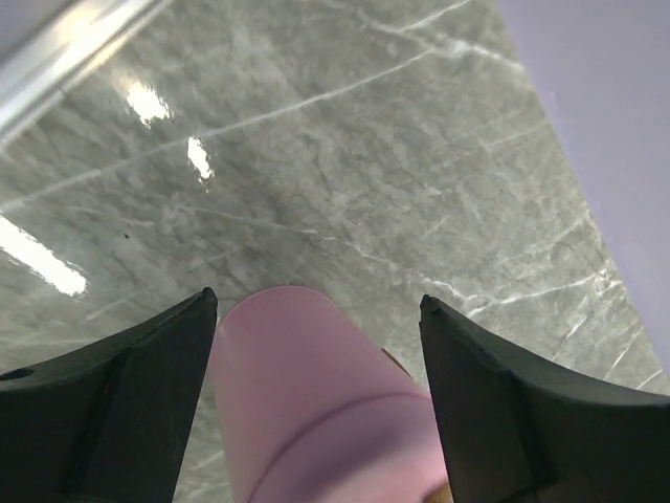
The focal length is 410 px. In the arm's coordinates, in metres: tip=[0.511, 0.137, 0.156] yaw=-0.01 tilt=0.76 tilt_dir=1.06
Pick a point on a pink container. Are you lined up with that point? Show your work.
Pink container: pixel (327, 423)
Where the gripper would land if it went straight down: (240, 236)
Error right in the picture ≈ 0.001 m
Error up in the picture ≈ -0.046 m
Picture right, in the arm's axes = (cos(yaw), sin(yaw)) = (cos(-0.01), sin(-0.01)) = (1.000, -0.010)
Picture up, in the arm's axes = (-sin(yaw), cos(yaw)) = (0.010, 1.000)
Move = error right * picture right + error up * picture up = 0.001 * (1.000, -0.010) + (-0.046) * (0.010, 1.000) = (0.001, -0.046) m
Target = tip + move = (0.511, 0.137) + (0.001, -0.046) = (0.512, 0.091) m
Distance to move = sqrt(0.001^2 + (-0.046)^2) = 0.046 m
Lined up (within 0.02 m)? 0.046 >= 0.02, so no
